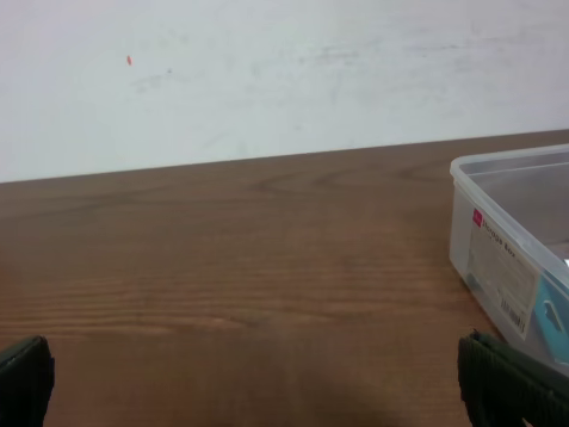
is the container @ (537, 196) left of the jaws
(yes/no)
no
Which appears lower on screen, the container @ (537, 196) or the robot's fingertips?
the robot's fingertips
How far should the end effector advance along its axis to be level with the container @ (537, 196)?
~243 millimetres
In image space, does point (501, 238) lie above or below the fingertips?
above
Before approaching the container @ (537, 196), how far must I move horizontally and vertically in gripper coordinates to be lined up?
right: 237 millimetres / down: 62 millimetres
